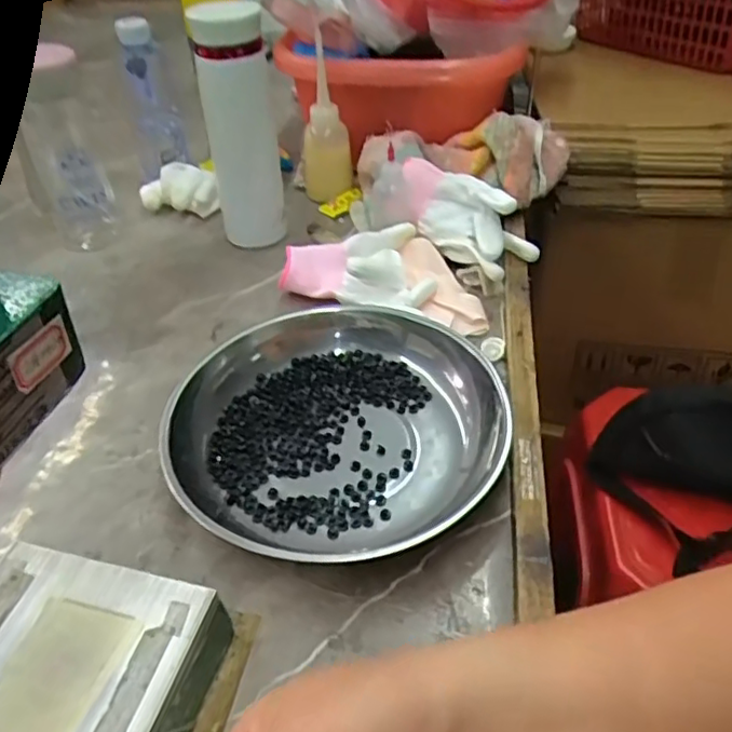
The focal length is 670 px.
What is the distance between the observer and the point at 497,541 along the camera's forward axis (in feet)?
1.337

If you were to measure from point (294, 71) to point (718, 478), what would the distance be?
23.68 inches

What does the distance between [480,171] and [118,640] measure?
50.8 centimetres

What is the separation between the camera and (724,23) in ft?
2.393

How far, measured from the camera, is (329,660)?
0.358m

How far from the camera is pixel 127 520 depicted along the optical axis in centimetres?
42.9

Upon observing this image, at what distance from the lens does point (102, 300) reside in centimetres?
62.4

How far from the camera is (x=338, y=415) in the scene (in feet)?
1.615

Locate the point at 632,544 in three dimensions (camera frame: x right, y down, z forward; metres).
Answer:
(0.241, 0.162, 0.602)

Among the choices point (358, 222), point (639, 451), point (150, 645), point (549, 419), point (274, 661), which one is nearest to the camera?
point (150, 645)

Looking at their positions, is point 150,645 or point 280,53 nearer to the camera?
point 150,645

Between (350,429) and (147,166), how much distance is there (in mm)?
472

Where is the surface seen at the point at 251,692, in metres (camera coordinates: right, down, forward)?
(-0.060, 0.170, 0.347)

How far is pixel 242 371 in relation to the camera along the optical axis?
0.459m

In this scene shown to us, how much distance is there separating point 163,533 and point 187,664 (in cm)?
11.8

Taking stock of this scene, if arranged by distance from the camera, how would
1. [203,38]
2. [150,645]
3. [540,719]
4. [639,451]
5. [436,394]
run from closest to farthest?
[540,719] → [150,645] → [436,394] → [203,38] → [639,451]

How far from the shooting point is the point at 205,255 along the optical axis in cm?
66.7

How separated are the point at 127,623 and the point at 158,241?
0.457 meters

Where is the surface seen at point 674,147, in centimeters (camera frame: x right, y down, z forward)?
(30.3, -21.5, 65.5)

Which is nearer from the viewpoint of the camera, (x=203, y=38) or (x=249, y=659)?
(x=249, y=659)

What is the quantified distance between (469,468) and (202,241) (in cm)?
39.7

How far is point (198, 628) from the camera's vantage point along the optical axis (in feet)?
1.070

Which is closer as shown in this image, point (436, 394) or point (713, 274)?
point (436, 394)
